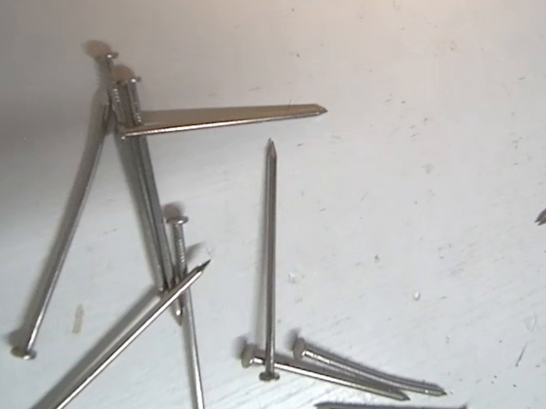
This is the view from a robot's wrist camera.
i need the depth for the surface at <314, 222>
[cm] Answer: about 20cm
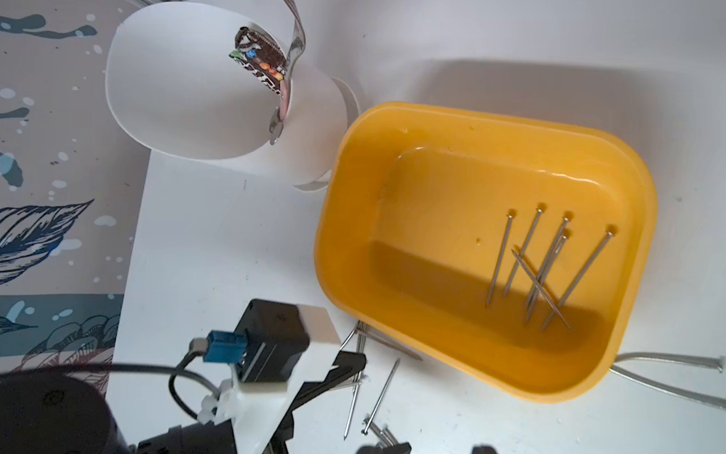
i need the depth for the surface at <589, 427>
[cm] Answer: about 25cm
